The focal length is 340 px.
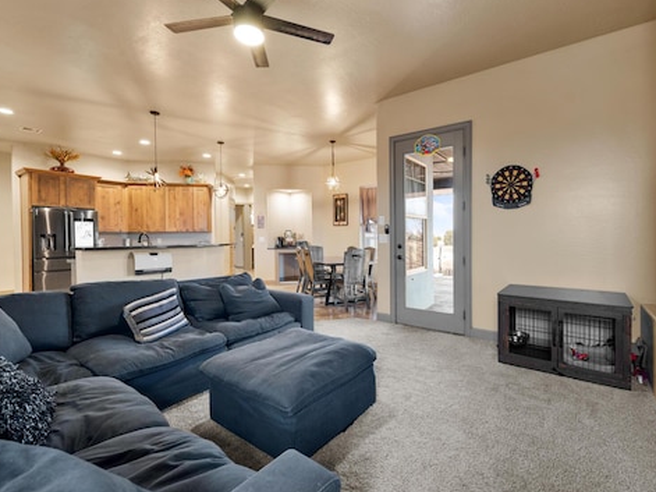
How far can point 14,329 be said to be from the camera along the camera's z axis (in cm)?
224

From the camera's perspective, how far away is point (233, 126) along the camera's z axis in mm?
5692

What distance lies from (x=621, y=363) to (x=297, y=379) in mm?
2450

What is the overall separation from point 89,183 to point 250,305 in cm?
591

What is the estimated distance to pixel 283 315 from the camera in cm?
325

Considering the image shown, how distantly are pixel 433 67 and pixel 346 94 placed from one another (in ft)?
3.82

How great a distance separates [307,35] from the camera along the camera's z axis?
8.13 feet

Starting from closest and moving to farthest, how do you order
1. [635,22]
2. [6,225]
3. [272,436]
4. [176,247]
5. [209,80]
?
1. [272,436]
2. [635,22]
3. [209,80]
4. [176,247]
5. [6,225]

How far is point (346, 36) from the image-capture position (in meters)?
3.06

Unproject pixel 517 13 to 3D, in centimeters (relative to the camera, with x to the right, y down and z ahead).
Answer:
(154, -187, 261)

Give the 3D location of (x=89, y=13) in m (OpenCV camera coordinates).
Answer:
(-1.85, -1.84, 2.88)

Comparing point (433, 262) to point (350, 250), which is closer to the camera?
point (433, 262)

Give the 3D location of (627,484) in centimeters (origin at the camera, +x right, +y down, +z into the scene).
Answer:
(140, 111, 147)

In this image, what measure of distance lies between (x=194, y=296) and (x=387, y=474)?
85.7 inches

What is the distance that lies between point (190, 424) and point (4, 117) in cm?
578

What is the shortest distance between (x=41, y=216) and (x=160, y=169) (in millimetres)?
2621

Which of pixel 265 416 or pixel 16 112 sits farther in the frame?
pixel 16 112

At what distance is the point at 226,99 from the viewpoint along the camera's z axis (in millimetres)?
4590

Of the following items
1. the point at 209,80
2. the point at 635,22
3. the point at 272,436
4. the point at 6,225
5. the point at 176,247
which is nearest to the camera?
the point at 272,436

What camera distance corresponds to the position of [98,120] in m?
5.50

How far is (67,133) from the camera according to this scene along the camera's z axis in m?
6.18

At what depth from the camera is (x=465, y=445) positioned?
1.85 m

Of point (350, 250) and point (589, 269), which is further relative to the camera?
point (350, 250)
